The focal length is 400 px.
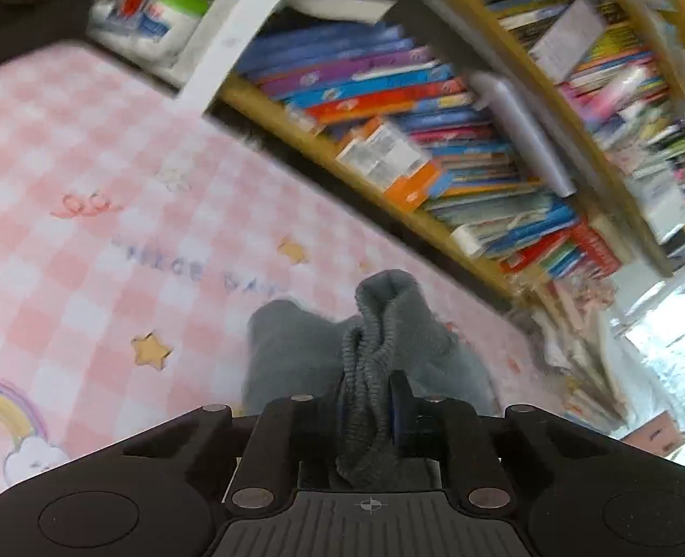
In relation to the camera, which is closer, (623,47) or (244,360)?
(244,360)

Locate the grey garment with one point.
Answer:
(371, 341)

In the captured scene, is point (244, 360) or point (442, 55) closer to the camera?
point (244, 360)

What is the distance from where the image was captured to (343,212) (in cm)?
53.9

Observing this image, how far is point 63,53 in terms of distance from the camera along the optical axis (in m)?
0.34

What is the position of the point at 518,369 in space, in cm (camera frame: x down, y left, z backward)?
(14.6, -28.1, -59.3)

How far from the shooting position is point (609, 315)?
780 millimetres

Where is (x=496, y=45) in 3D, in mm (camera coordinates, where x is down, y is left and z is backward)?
(-334, -212, -476)

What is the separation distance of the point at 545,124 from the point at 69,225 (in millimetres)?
692

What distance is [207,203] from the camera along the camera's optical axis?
35.9 cm

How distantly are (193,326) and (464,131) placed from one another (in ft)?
1.62

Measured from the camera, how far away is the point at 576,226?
706 millimetres

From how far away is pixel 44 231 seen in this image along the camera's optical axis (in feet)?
0.72

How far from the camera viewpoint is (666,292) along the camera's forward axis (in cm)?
69.4

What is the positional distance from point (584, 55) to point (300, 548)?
2.198 ft

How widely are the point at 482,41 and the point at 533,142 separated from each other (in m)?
0.18

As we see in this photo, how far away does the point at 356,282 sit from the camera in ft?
1.45

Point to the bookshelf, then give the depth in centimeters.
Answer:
(425,125), 56.6 centimeters

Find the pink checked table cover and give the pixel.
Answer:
(74,190)

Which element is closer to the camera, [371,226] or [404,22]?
[404,22]
